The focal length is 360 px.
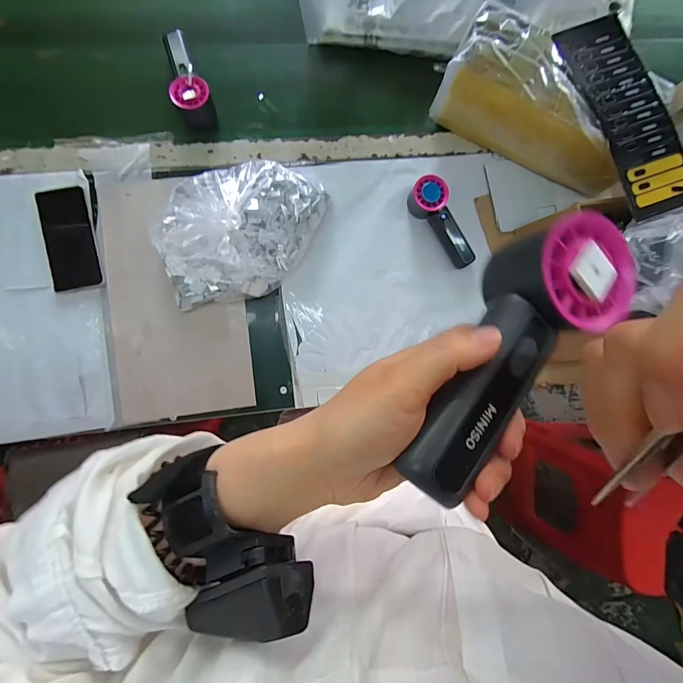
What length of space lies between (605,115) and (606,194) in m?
0.109

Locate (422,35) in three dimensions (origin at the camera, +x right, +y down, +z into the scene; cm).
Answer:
(13.8, -51.5, 56.8)

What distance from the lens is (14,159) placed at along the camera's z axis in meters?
0.546

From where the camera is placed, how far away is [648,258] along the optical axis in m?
0.459

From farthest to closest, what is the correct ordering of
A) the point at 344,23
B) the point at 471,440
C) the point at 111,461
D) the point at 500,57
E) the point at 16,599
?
the point at 344,23, the point at 500,57, the point at 111,461, the point at 16,599, the point at 471,440

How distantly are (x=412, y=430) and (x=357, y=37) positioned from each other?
2.254ft

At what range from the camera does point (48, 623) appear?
7.13 inches

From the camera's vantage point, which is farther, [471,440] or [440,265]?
[440,265]

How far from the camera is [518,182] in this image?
54.1cm

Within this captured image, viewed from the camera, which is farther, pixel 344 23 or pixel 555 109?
pixel 344 23

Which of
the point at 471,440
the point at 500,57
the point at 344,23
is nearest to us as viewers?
the point at 471,440

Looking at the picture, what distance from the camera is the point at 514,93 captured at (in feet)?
1.624

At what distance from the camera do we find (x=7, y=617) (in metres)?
0.183

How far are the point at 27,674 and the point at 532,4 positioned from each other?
935 mm

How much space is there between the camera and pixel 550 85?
491 mm

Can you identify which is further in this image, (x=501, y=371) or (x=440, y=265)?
(x=440, y=265)

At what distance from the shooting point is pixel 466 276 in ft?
1.888

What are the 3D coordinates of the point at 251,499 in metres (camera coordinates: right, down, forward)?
(-0.044, 0.078, 0.188)

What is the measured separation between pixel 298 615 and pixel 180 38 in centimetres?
76.3

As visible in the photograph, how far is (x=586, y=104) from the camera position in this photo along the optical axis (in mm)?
487

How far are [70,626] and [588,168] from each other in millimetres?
718

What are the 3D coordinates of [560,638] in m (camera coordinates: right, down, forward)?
(0.121, 0.161, 0.201)

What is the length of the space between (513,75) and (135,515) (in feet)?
2.179
